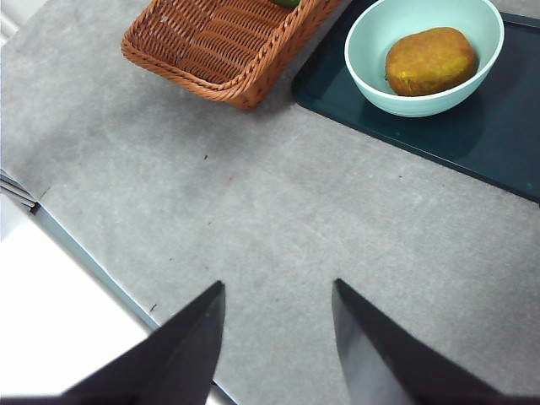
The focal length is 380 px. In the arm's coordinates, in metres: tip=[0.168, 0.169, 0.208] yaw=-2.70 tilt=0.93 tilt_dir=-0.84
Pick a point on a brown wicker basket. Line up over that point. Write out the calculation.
Brown wicker basket: at (228, 42)
Going straight down, the gripper lands at: (367, 359)
Gap right in the picture ≈ -0.122 m
Gap up in the picture ≈ 0.348 m
Picture right, in the arm's axes = (cos(yaw), sin(yaw)) = (cos(-2.70), sin(-2.70)) = (-0.904, -0.427)
Picture up, in the arm's axes = (-sin(yaw), cos(yaw)) = (0.427, -0.904)
Move = gap right × picture right + gap up × picture up = -0.122 × (-0.904, -0.427) + 0.348 × (0.427, -0.904) = (0.259, -0.262) m
New position = tip + move = (0.168, 0.169) + (0.259, -0.262) = (0.427, -0.093) m
Length of the move = √(0.259² + (-0.262)²) = 0.368 m
Lined up already (within 0.02 m)? 0.368 ≥ 0.02, so no
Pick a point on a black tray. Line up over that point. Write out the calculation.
Black tray: at (472, 143)
Going straight down, the gripper lands at: (367, 359)
Gap right in the picture ≈ 0.104 m
Gap up in the picture ≈ 0.161 m
Picture right, in the arm's axes = (cos(yaw), sin(yaw)) = (cos(-2.70), sin(-2.70)) = (-0.904, -0.427)
Picture up, in the arm's axes = (-sin(yaw), cos(yaw)) = (0.427, -0.904)
Move = gap right × picture right + gap up × picture up = 0.104 × (-0.904, -0.427) + 0.161 × (0.427, -0.904) = (-0.025, -0.190) m
New position = tip + move = (0.168, 0.169) + (-0.025, -0.190) = (0.143, -0.021) m
Length of the move = √((-0.025)² + (-0.190)²) = 0.192 m
Lined up already (within 0.02 m)? 0.192 ≥ 0.02, so no
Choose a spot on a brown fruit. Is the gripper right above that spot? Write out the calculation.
Brown fruit: at (430, 61)
Going straight down, the gripper lands at: (367, 359)
Gap right in the picture ≈ 0.081 m
Gap up in the picture ≈ 0.214 m
Picture right, in the arm's axes = (cos(yaw), sin(yaw)) = (cos(-2.70), sin(-2.70)) = (-0.904, -0.427)
Picture up, in the arm's axes = (-sin(yaw), cos(yaw)) = (0.427, -0.904)
Move = gap right × picture right + gap up × picture up = 0.081 × (-0.904, -0.427) + 0.214 × (0.427, -0.904) = (0.018, -0.228) m
New position = tip + move = (0.168, 0.169) + (0.018, -0.228) = (0.186, -0.059) m
Length of the move = √(0.018² + (-0.228)²) = 0.229 m
Lined up (within 0.02 m)? 0.229 ≥ 0.02, so no
